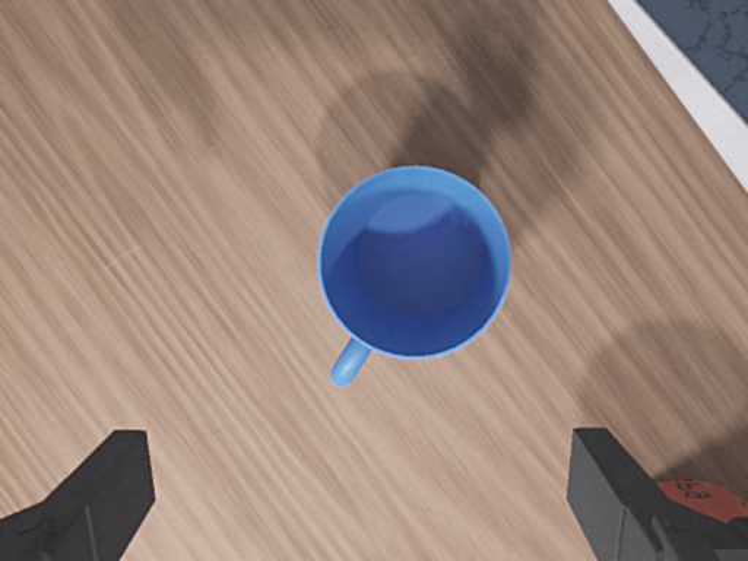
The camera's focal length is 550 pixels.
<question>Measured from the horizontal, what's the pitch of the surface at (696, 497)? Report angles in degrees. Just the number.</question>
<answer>90</answer>
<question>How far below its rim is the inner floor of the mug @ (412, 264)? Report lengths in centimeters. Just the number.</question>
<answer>6</answer>
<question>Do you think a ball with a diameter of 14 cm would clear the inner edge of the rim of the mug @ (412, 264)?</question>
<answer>Nope.</answer>
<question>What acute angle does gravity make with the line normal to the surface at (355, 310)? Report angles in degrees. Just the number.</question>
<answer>86</answer>
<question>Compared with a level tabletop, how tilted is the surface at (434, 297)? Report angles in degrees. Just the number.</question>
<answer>0</answer>
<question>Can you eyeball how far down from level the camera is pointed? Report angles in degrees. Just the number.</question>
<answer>81</answer>
